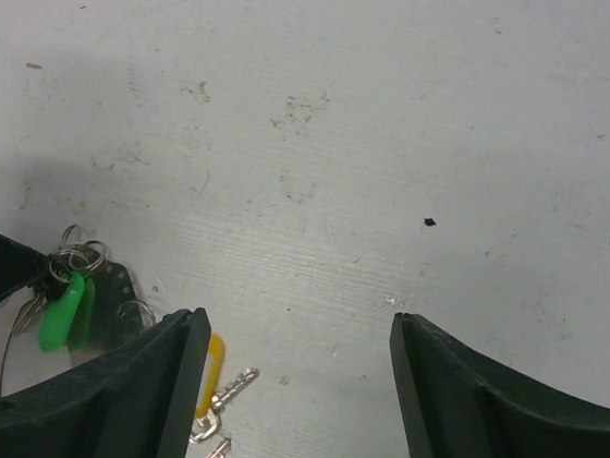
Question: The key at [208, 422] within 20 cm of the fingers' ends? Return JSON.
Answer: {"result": true}

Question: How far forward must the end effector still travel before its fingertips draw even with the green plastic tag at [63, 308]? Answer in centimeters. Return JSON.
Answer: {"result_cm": 7.6}

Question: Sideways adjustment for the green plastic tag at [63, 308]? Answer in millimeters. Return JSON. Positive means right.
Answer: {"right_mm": -140}

